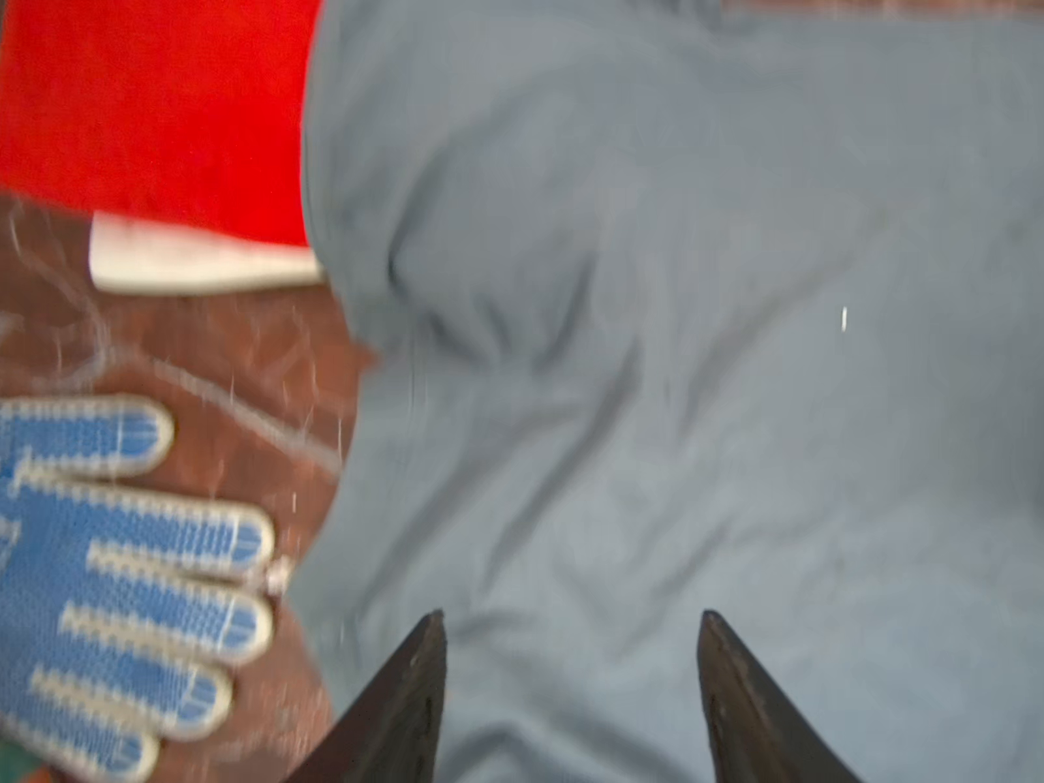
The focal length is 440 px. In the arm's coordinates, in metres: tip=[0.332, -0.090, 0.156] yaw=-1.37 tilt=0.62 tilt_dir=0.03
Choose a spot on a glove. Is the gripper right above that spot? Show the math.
Glove: at (88, 629)
Going straight down, the gripper lands at: (535, 531)
Offset right in the picture ~ -0.209 m
Offset up in the picture ~ -0.036 m
Picture right, in the arm's axes = (cos(yaw), sin(yaw)) = (cos(-1.37), sin(-1.37)) = (0.199, -0.980)
Picture up, in the arm's axes = (-sin(yaw), cos(yaw)) = (0.980, 0.199)
Move = offset right * picture right + offset up * picture up = -0.209 * (0.199, -0.980) + (-0.036) * (0.980, 0.199) = (-0.077, 0.198) m
New position = tip + move = (0.332, -0.090) + (-0.077, 0.198) = (0.255, 0.108) m
Distance to move = sqrt((-0.077)**2 + 0.198**2) = 0.212 m
Lined up (within 0.02 m)? 0.212 >= 0.02, so no
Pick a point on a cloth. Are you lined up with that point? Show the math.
Cloth: at (815, 172)
Going straight down, the gripper lands at: (535, 531)
Offset right in the picture ~ 0.176 m
Offset up in the picture ~ 0.201 m
Picture right, in the arm's axes = (cos(yaw), sin(yaw)) = (cos(-1.37), sin(-1.37)) = (0.199, -0.980)
Picture up, in the arm's axes = (-sin(yaw), cos(yaw)) = (0.980, 0.199)
Move = offset right * picture right + offset up * picture up = 0.176 * (0.199, -0.980) + 0.201 * (0.980, 0.199) = (0.232, -0.132) m
New position = tip + move = (0.332, -0.090) + (0.232, -0.132) = (0.564, -0.222) m
Distance to move = sqrt(0.232**2 + (-0.132)**2) = 0.267 m
Lined up (within 0.02 m)? 0.267 >= 0.02, so no
